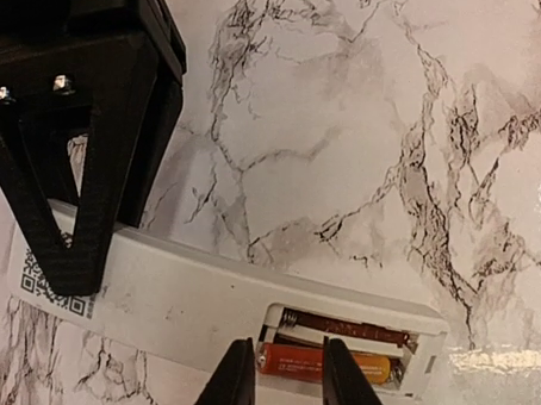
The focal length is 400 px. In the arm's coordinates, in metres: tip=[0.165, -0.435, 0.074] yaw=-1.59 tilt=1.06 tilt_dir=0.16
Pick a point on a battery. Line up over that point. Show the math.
Battery: pixel (293, 362)
Going straight down, the gripper lands at: (308, 361)
Error right in the picture ≈ -0.005 m
Error up in the picture ≈ 0.000 m
Picture right, in the arm's axes = (cos(yaw), sin(yaw)) = (cos(-1.59), sin(-1.59)) = (-0.019, -1.000)
Picture up, in the arm's axes = (-sin(yaw), cos(yaw)) = (1.000, -0.019)
Move = error right × picture right + error up × picture up = -0.005 × (-0.019, -1.000) + 0.000 × (1.000, -0.019) = (0.000, 0.005) m
Target = tip + move = (0.165, -0.435) + (0.000, 0.005) = (0.165, -0.430) m
Length of the move = √(0.000² + 0.005²) = 0.005 m
Lined up already (within 0.02 m)? 0.005 < 0.02, so yes
